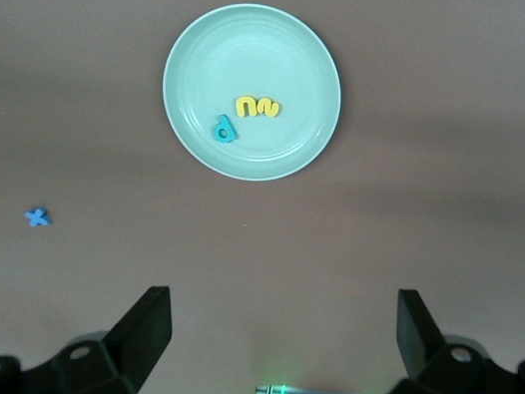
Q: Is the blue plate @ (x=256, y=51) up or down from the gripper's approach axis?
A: up
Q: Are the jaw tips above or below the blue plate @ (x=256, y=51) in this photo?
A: below
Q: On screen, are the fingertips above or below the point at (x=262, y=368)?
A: above
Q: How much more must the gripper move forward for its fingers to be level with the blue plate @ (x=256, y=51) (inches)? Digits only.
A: 11.3
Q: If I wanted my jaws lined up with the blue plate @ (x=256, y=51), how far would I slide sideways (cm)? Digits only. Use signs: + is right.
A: -5.0
